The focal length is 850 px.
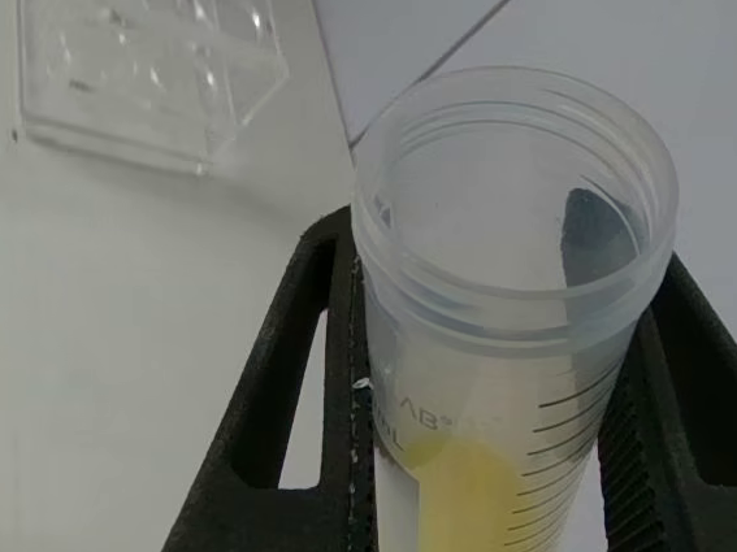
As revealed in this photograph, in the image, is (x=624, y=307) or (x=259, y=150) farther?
(x=259, y=150)

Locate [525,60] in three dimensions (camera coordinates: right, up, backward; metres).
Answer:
(0.070, 0.095, -0.370)

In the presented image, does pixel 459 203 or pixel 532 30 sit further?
pixel 532 30

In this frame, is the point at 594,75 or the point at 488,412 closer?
the point at 488,412

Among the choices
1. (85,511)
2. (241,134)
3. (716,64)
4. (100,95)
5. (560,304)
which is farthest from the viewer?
(241,134)

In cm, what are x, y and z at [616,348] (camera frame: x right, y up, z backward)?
(2.8, -0.8, -9.4)

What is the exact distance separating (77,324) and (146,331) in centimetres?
2.7

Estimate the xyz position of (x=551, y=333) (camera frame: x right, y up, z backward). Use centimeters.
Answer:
(1.9, -0.6, -8.8)

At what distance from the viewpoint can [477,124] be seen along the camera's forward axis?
4.48 inches

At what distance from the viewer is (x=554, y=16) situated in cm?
36.0

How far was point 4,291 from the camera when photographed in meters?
0.300

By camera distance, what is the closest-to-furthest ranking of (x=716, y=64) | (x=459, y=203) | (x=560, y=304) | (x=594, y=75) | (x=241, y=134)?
(x=560, y=304)
(x=459, y=203)
(x=716, y=64)
(x=594, y=75)
(x=241, y=134)

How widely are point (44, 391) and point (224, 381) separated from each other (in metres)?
0.072

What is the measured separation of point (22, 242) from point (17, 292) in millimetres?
22

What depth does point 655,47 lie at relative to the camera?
0.321 m

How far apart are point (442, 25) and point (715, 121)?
16.1cm

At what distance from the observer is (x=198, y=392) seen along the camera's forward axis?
32.9 centimetres

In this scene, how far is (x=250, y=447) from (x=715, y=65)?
0.271 meters

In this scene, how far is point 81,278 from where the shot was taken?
321mm

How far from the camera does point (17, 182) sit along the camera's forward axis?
32.3cm

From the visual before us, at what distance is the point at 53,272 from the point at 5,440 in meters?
0.067

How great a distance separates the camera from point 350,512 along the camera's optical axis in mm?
78

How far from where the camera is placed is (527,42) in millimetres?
372
